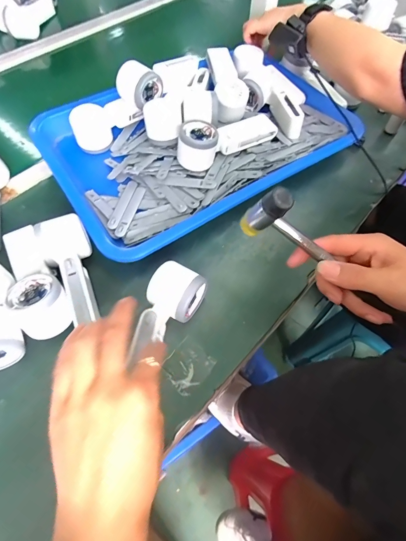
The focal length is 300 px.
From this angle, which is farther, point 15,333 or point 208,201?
point 208,201

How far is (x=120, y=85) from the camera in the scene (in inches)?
19.38

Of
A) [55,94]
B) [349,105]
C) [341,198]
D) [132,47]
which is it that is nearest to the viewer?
[341,198]

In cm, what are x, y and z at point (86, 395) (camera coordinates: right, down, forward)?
(-8.1, 8.7, 21.0)

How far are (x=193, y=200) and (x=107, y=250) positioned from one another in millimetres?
142

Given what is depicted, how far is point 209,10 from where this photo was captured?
4.371ft

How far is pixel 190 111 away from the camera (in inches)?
19.08

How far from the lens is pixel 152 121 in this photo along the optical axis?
0.485 m

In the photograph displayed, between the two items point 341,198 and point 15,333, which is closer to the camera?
point 15,333

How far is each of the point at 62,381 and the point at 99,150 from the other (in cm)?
40.9

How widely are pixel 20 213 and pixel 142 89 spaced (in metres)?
0.267

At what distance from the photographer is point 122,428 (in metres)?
0.201

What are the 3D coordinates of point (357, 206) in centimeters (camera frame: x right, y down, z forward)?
(23.9, -9.9, 46.9)

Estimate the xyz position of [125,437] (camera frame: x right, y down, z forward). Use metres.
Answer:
(-0.051, 0.109, 0.198)

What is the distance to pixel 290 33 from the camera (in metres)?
0.489

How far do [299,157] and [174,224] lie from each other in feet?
0.754

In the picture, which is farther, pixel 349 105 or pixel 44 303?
pixel 349 105

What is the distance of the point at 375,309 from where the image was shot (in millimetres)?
297

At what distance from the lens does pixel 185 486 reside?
92.6cm

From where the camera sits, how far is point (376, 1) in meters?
0.622

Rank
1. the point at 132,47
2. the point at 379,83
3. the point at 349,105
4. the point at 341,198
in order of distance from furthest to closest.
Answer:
the point at 132,47 → the point at 349,105 → the point at 341,198 → the point at 379,83

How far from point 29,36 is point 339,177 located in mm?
783

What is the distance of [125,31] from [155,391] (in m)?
1.722
